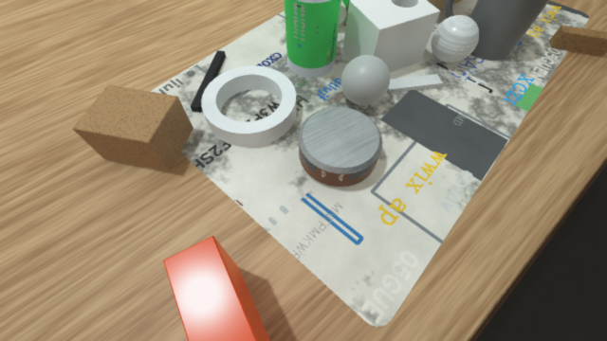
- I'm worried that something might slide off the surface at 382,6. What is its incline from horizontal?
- 0°
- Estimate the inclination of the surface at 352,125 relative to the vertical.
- 90°
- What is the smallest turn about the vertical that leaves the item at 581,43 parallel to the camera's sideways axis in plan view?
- 17°
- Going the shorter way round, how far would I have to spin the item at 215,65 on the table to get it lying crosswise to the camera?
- 81°
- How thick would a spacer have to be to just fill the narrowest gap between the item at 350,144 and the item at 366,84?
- 0.9 in
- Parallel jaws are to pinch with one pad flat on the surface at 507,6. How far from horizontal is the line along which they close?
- 1°
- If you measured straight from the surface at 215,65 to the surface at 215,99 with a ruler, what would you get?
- 3.2 in
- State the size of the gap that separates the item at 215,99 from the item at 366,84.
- 2.2 in
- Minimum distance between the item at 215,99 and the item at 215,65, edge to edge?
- 0.3 in
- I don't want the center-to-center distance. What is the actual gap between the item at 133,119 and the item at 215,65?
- 1.0 in
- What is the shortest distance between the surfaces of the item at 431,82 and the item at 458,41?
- 0.9 in
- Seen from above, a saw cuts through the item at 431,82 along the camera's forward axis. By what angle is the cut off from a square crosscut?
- 9°
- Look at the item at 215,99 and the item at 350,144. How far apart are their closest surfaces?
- 0.9 in
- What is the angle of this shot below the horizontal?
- 58°
